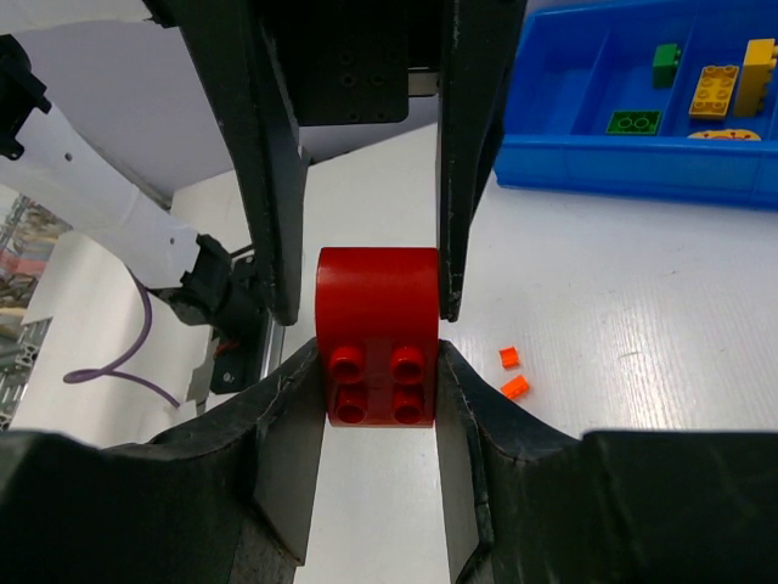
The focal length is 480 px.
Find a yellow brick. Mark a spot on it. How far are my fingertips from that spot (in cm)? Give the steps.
Where the fingertips would meet: at (381, 349), depth ≈ 14.9 cm
Yellow brick: at (711, 97), depth ≈ 47.2 cm
Ahead = object depth − fingertip depth = 47.2 − 14.9 = 32.3 cm
Right of the fingertips ≈ 31.9 cm
Down from the fingertips ≈ -21.0 cm
Distance = √(ahead² + right² + down²) = √(32.3² + 31.9² + (-21.0)²) = 50.0 cm
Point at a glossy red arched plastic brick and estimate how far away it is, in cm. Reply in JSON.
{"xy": [377, 292], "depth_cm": 12.1}
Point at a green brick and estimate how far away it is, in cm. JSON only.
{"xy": [625, 122], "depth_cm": 50.1}
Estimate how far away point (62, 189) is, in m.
0.380
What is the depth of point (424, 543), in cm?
41.5
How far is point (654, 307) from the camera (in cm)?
42.7
